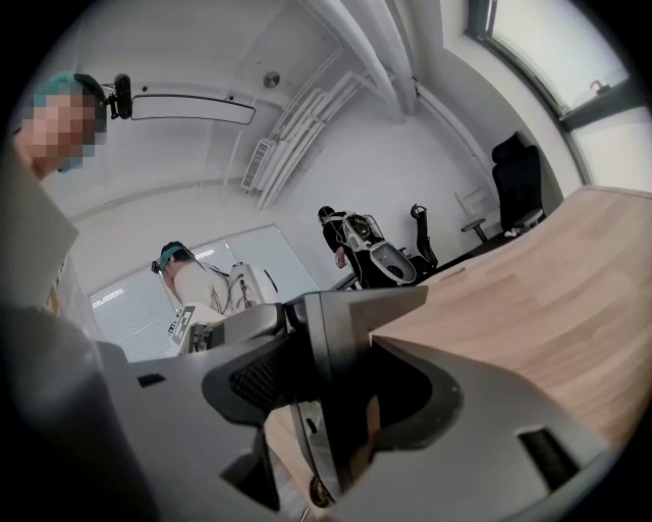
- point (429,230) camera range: 181.9 centimeters
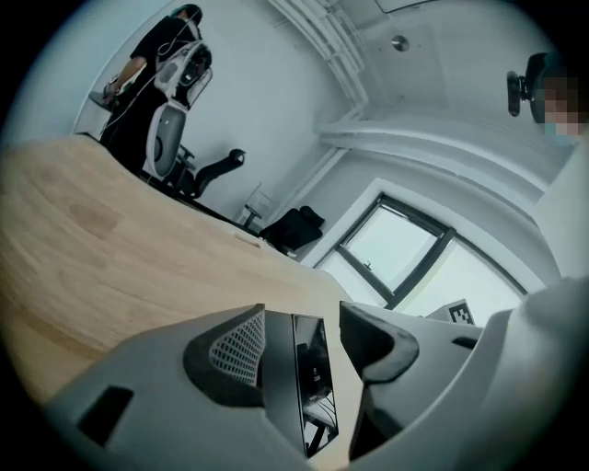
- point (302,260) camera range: 163.0 centimeters
